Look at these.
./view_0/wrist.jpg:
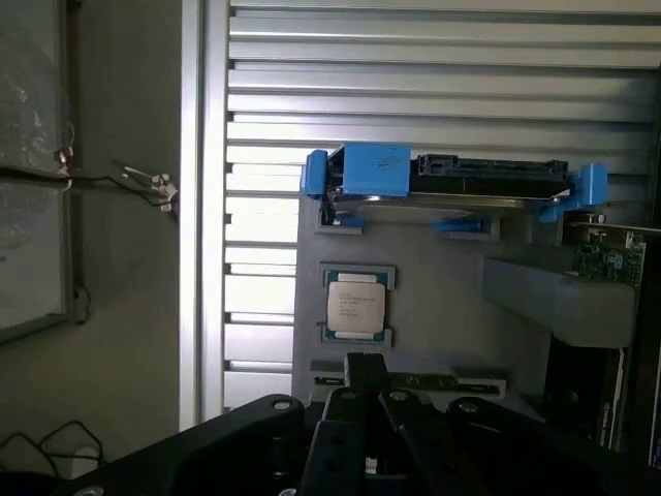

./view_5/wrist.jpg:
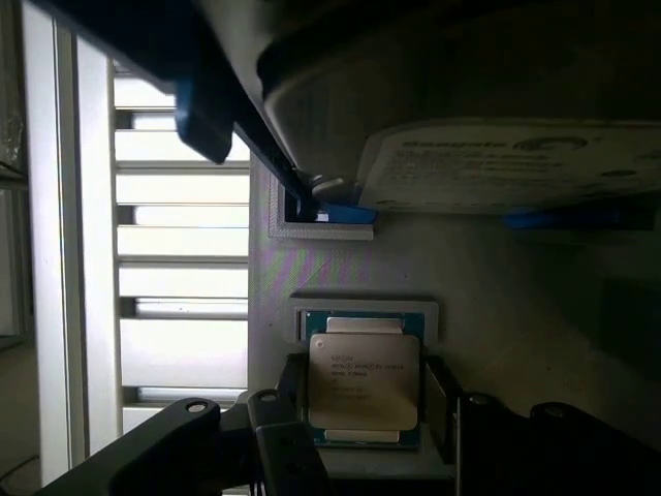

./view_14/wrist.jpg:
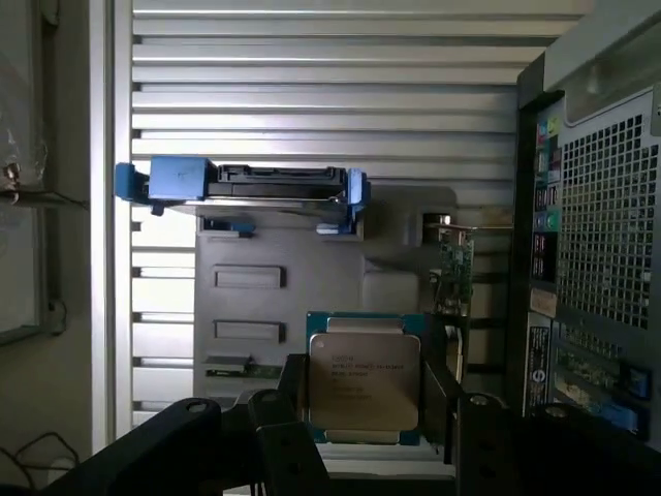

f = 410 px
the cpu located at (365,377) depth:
13.7 cm
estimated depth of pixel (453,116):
34.1 cm
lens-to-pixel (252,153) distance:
34.8 cm
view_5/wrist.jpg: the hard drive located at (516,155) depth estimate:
5.7 cm
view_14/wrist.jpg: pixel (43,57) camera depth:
114.9 cm
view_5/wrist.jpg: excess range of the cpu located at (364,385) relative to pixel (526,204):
3.1 cm
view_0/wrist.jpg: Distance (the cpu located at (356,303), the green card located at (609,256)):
16.8 cm
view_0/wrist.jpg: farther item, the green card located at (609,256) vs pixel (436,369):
pixel (436,369)
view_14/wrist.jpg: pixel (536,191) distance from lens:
31.7 cm
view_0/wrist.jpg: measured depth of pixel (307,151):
31.9 cm
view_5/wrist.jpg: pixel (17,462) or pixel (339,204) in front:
pixel (339,204)
